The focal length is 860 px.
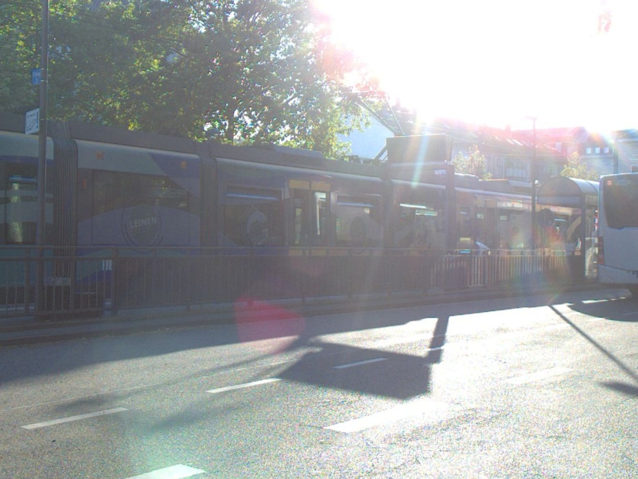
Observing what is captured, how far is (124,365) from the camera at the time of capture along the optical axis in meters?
9.51

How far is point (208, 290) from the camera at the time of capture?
13.6 m

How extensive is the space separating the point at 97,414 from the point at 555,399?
4.13 metres

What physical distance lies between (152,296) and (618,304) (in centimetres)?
1175

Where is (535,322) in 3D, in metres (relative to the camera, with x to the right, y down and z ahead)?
(3.84, 1.40, 15.16)

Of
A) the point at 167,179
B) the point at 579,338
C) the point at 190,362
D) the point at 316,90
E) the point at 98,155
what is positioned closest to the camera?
the point at 190,362

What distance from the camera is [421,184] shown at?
23978 millimetres

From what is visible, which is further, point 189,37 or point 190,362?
point 189,37

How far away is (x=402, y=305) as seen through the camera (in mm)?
17083

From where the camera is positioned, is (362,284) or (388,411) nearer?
(388,411)

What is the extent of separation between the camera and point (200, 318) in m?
13.1

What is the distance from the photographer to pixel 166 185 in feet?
53.9

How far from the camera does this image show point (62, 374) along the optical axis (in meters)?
8.75

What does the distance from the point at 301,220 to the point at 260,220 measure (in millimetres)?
1295

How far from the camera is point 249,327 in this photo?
520 inches

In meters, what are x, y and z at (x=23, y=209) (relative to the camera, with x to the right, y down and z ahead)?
(-4.81, -0.46, 13.96)

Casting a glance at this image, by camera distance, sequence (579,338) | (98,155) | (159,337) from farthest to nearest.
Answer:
(98,155) > (579,338) > (159,337)

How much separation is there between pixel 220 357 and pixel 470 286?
38.0 feet

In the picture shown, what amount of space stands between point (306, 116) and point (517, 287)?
18772 mm

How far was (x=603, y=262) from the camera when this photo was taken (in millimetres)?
21137

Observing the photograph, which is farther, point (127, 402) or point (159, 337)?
point (159, 337)

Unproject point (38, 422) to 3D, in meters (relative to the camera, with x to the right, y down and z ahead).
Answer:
(-2.17, 1.35, 6.69)

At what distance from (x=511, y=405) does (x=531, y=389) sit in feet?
2.94
